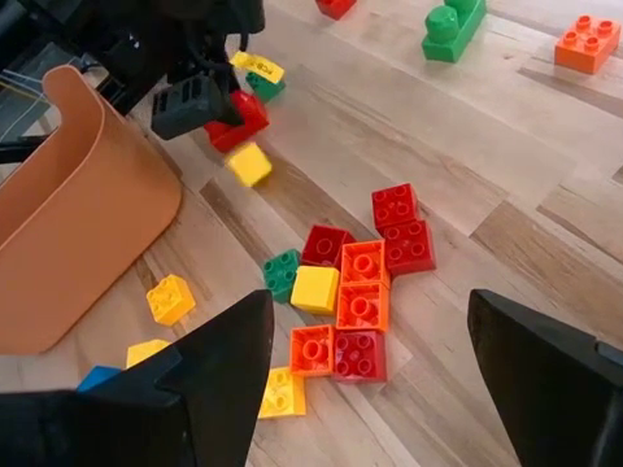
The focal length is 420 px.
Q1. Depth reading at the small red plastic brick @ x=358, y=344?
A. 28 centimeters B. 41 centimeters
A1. A. 28 centimeters

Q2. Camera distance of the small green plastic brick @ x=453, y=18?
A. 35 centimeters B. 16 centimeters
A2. A. 35 centimeters

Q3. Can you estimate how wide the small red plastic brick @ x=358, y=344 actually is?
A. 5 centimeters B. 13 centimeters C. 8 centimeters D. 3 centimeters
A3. D. 3 centimeters

